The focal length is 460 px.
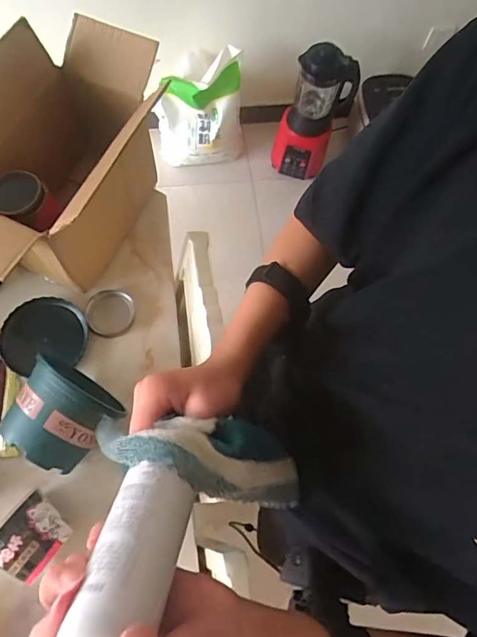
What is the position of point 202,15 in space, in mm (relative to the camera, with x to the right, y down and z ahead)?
(-122, -1016, 1536)

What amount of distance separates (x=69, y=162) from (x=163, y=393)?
553mm

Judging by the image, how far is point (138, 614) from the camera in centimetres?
25.4

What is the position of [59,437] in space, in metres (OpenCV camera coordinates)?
(-0.218, 0.144, 0.556)

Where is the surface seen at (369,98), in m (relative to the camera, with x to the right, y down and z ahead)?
(0.484, -0.819, 1.735)

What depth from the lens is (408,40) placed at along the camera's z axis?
1.65 m

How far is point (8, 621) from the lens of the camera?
57.2 centimetres

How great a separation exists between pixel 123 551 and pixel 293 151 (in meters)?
1.66

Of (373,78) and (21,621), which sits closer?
(21,621)

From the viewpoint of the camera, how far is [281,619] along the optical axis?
332 mm

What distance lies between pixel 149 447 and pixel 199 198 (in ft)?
5.13

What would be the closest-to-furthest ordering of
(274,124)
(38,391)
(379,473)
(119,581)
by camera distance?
1. (119,581)
2. (379,473)
3. (38,391)
4. (274,124)

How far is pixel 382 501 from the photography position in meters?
0.35

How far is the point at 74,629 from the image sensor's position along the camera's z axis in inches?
9.50

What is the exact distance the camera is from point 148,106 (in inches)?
23.70

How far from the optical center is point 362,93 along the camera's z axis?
172.2 cm

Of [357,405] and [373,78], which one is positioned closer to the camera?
[357,405]

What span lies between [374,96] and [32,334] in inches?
61.90

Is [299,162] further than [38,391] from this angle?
Yes

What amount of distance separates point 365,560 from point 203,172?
5.265 ft

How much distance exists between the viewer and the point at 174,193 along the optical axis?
1735 millimetres

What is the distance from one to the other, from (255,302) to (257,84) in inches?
59.24

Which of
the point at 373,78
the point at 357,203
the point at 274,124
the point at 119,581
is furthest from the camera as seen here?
the point at 274,124
